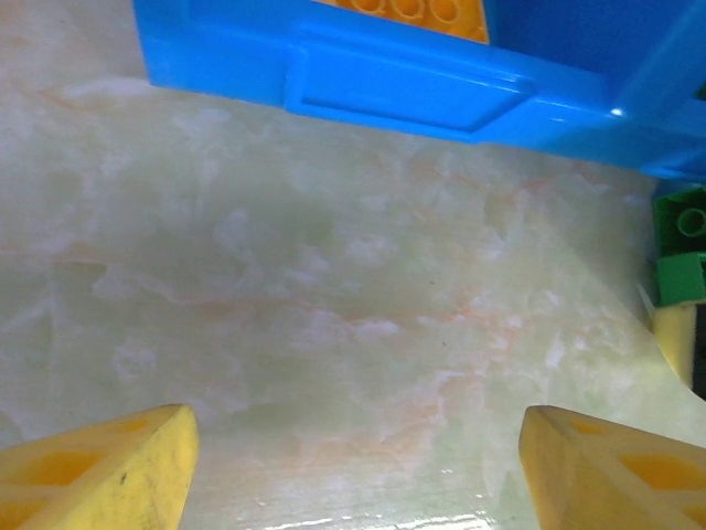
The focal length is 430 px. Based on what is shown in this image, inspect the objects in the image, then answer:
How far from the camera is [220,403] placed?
0.468 feet

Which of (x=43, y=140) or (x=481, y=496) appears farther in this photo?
(x=481, y=496)

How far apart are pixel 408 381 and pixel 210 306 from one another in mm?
78

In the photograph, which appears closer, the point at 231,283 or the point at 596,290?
the point at 231,283

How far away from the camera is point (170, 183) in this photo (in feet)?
0.485

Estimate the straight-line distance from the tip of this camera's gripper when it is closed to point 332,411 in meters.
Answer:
0.063

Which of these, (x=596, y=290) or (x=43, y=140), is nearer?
(x=43, y=140)

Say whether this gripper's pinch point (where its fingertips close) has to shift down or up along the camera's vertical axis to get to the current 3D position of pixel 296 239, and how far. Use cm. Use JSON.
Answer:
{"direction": "up", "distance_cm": 3.9}

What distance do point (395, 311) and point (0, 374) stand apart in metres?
0.127

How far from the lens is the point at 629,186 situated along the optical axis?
0.217 meters

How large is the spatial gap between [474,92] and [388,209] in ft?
0.186

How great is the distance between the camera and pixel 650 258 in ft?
0.700

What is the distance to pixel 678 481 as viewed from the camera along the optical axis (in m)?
0.068

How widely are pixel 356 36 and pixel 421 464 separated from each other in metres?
0.144

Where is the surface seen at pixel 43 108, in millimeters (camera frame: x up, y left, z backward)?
(50, 100, -139)

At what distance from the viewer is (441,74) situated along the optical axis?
12.3 centimetres

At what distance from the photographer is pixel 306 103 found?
13.5 centimetres

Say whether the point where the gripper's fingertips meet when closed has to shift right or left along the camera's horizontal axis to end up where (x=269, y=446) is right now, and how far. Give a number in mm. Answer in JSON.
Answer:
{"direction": "left", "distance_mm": 29}

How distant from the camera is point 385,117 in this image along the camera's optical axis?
0.474ft

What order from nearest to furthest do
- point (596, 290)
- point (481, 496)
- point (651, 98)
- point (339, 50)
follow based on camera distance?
point (339, 50)
point (651, 98)
point (481, 496)
point (596, 290)

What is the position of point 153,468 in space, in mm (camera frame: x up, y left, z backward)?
(-36, 35, -76)

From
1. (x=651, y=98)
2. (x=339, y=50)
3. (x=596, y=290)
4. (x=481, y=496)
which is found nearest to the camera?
(x=339, y=50)

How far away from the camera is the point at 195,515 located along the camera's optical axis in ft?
0.444

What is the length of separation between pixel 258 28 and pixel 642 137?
0.137 m

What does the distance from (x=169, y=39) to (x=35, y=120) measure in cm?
6.7

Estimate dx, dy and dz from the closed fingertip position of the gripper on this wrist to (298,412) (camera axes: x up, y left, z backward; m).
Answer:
(-0.021, 0.020, -0.055)

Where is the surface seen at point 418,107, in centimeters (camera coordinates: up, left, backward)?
(5.0, -2.1, -13.9)
